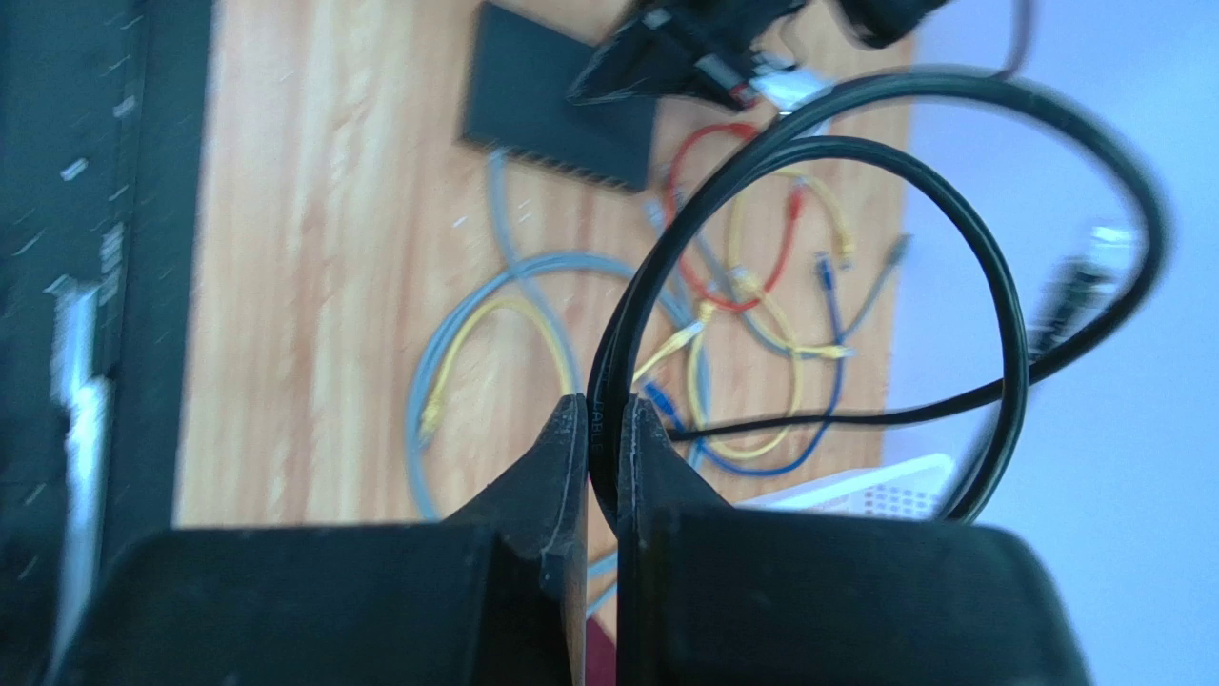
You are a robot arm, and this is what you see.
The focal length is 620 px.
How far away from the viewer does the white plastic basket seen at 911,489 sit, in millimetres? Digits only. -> 661
